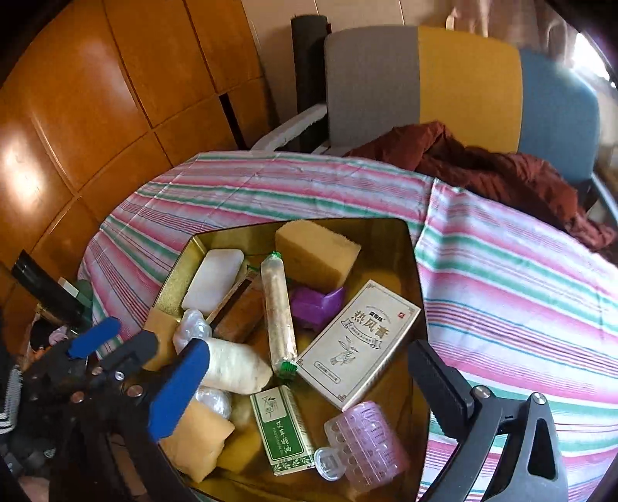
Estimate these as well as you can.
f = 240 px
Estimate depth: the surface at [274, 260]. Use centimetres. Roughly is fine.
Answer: It's about 21 centimetres away.
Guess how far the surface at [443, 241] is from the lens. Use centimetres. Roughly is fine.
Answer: Its depth is about 27 centimetres.
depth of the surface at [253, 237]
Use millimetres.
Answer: Looks like 289 millimetres.
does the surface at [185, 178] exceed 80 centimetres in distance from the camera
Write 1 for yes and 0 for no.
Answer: 0
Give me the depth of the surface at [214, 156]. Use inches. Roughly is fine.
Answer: 24 inches.
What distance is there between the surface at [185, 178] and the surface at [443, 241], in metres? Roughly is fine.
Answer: It comes to 0.65 metres.
